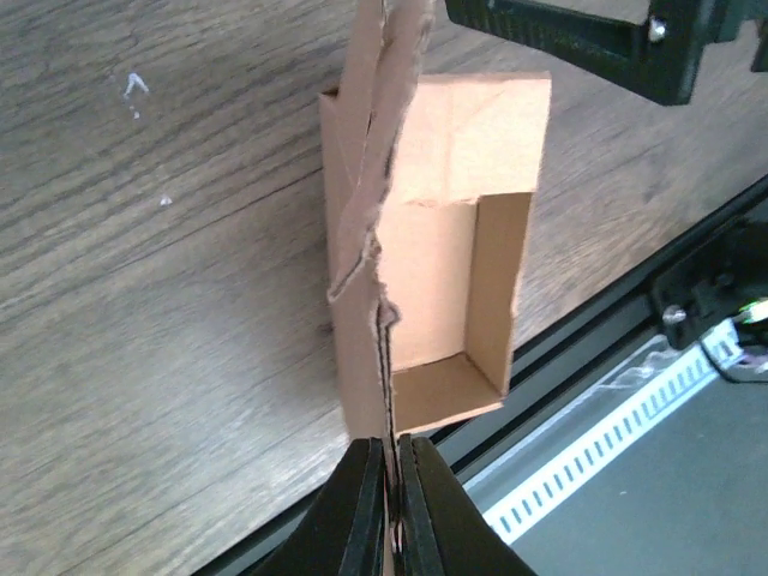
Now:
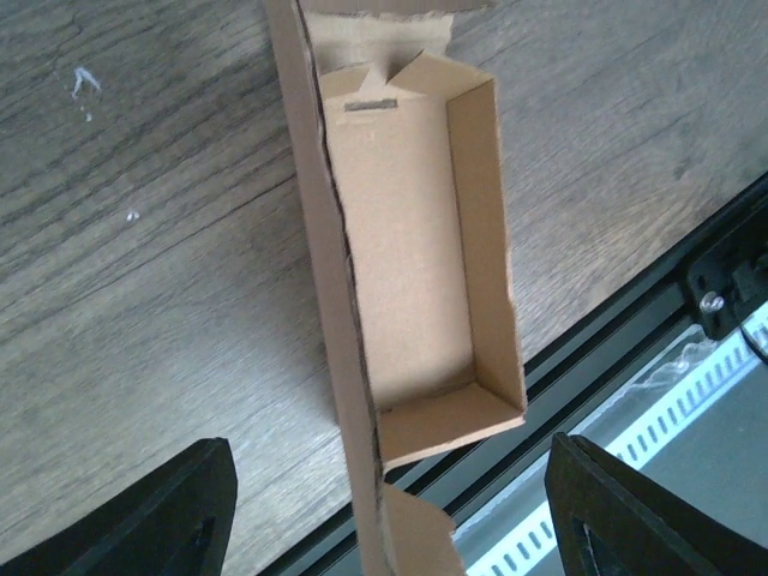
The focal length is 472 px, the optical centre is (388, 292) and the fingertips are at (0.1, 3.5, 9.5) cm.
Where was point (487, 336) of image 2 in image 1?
[483, 327]
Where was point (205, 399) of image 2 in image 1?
[215, 367]
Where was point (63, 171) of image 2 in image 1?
[110, 158]
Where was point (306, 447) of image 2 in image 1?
[301, 419]
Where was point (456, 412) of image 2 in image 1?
[446, 388]
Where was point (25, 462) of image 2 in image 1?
[55, 411]
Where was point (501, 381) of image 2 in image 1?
[489, 366]
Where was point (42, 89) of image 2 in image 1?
[100, 89]
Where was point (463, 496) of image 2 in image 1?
[458, 464]
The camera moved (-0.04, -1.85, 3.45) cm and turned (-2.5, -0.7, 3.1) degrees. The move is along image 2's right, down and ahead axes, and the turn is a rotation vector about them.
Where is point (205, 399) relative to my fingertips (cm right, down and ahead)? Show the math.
Match in image 1: (215, 367)
Lens distortion: small
Corrected for the turn = (215, 367) rotated by (2.5, 0.7, -3.1) degrees = (226, 355)
Shift in y = 355 - 399 = -44 px
Pixels from centre = 355 - 292 = 63 px
Depth = (focal length × move down - pixels from centre × move ahead) / shift = (472 × (-1.85) - 63 × 3.45) / (-44) = (-873.2 - 217.35) / (-44) = -1090.55 / (-44) = 24.8 cm
Right of the camera = (x - centre x) × depth / focal length = (205 - 388) × 24.8 / 472 = -9.6 cm
Down from the camera = (y - centre y) × depth / focal length = (399 - 292) × 24.8 / 472 = 5.6 cm
Offset = (right, down, depth) - fingertips = (-9.6, 5.6, 24.8) - (0.1, 3.5, 9.5) = (-9.7, 2.1, 15.3) cm
Between the fingers? no
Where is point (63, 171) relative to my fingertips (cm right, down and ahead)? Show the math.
Match in image 1: (110, 158)
Lens distortion: small
Corrected for the turn = (110, 158) rotated by (2.5, 0.7, -3.1) degrees = (107, 152)
Shift in x = 107 - 63 = 44 px
Pixels from centre = 107 - 388 = -281 px
Depth = (focal length × move right - pixels from centre × move ahead) / shift = (472 × (-0.04) - (-281) × 3.45) / 44 = (-18.88 - (-969.45)) / 44 = 950.57 / 44 = 21.6 cm
Right of the camera ≈ -15.1 cm
Down from the camera ≈ -5.6 cm
Offset = (right, down, depth) - fingertips = (-15.1, -5.6, 21.6) - (0.1, 3.5, 9.5) = (-15.2, -9.1, 12.1) cm
Between the fingers? no
